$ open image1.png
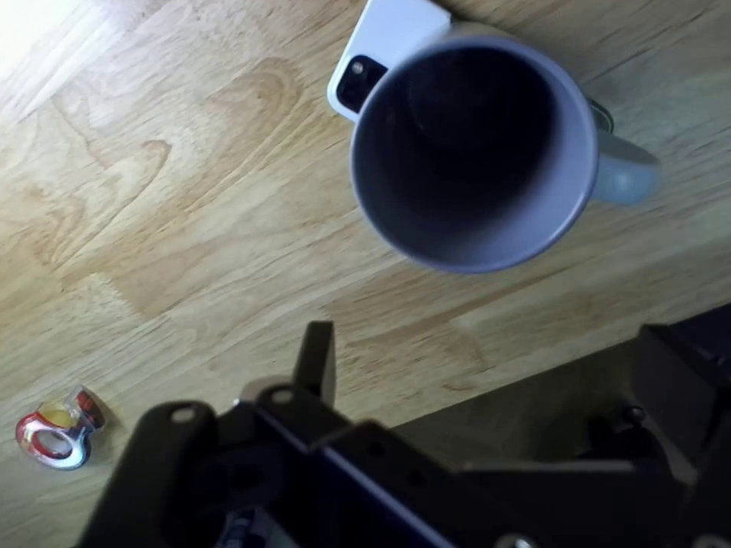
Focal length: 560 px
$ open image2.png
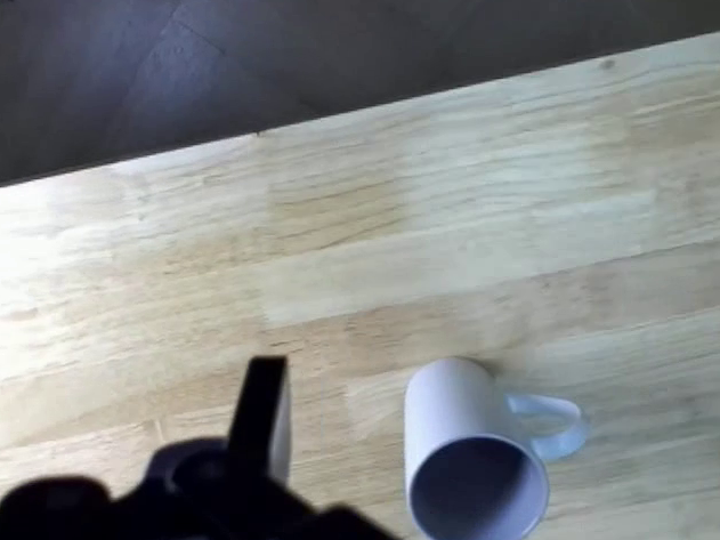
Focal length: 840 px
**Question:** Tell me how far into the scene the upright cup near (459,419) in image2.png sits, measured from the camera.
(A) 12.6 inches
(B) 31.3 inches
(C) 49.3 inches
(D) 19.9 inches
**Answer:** D

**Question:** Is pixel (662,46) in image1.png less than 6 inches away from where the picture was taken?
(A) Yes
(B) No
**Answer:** B

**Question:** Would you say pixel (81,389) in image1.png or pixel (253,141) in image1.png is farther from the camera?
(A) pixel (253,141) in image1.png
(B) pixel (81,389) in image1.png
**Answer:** B

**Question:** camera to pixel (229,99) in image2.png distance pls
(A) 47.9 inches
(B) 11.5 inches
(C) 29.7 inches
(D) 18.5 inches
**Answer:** A

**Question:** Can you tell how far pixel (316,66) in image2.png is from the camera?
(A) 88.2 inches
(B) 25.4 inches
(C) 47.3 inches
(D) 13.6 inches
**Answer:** C

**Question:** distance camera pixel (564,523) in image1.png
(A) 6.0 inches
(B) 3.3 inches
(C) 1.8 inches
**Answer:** B

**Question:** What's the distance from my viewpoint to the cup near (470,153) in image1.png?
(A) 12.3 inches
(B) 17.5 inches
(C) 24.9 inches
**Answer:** A

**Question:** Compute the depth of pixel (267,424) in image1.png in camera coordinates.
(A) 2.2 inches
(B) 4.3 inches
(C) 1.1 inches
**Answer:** B

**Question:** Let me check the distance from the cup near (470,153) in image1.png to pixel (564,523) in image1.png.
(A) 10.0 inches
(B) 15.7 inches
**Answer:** A

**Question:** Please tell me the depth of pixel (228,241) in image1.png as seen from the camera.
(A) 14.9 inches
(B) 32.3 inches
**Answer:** A

